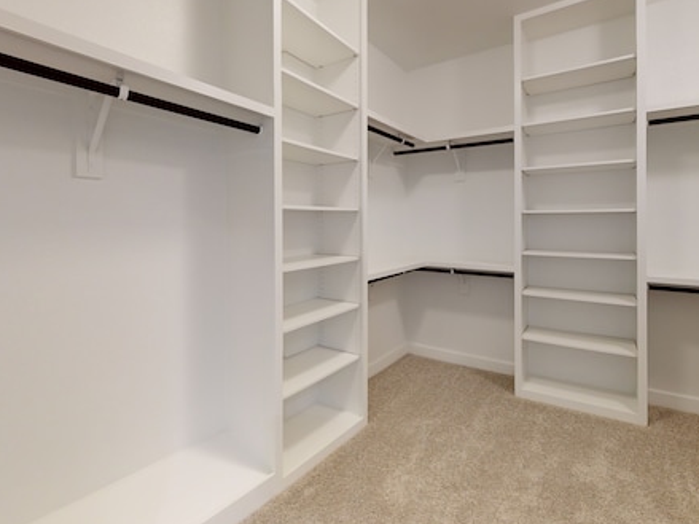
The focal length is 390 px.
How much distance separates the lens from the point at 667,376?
2320 millimetres

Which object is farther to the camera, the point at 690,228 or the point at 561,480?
the point at 690,228

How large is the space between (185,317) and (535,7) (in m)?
2.73

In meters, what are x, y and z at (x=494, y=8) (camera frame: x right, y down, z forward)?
(0.91, -1.59, 2.42)

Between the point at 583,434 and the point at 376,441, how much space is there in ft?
3.67

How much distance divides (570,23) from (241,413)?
2.97m

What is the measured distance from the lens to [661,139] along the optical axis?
2.27 m

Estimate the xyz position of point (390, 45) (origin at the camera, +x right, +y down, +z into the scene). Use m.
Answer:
(0.31, -1.60, 2.88)

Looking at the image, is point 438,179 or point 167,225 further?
point 438,179

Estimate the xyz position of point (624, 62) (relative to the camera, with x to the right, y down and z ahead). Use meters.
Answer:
(1.55, -1.11, 2.13)

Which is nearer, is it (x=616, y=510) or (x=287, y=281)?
(x=616, y=510)

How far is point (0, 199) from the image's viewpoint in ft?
3.98

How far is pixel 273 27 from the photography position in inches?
60.9

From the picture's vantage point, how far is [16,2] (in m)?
1.21

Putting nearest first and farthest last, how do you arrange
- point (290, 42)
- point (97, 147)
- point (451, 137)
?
point (97, 147), point (290, 42), point (451, 137)

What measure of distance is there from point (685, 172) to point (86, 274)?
3.07 m

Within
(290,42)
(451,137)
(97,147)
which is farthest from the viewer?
(451,137)

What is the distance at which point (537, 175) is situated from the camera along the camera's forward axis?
103 inches

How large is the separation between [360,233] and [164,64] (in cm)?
112

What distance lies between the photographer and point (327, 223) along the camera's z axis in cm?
220

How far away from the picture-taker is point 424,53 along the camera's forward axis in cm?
300

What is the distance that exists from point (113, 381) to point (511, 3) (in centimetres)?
291

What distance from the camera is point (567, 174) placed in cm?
254
